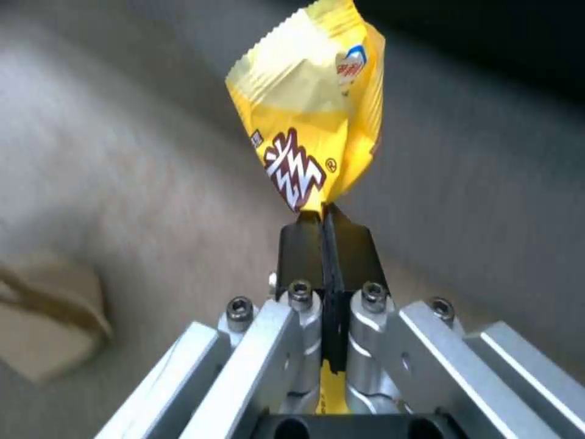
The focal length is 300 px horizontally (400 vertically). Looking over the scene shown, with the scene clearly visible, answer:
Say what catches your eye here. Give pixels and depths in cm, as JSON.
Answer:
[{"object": "yellow wrapper", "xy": [311, 135], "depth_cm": 13.9}]

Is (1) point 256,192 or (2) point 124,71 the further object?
(2) point 124,71

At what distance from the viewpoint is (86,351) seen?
13.41 inches

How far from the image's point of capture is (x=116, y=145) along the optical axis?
492mm

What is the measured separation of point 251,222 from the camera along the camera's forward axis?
401mm

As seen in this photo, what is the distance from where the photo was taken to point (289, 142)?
0.470ft

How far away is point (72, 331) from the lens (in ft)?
1.088

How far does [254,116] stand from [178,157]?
0.358 m

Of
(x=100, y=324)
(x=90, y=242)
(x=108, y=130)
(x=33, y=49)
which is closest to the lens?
(x=100, y=324)

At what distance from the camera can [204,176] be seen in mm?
439

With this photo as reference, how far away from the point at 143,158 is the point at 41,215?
0.540 feet

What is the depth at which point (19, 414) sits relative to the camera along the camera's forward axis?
1.105 ft

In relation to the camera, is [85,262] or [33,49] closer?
[85,262]

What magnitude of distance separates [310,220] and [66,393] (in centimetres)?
36.9

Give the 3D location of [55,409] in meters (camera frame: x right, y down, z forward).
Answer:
(-0.270, 0.163, 0.333)

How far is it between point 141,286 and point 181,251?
59mm

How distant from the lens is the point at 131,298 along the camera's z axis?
373 mm

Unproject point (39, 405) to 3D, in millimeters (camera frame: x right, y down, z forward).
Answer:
(-291, 161, 337)
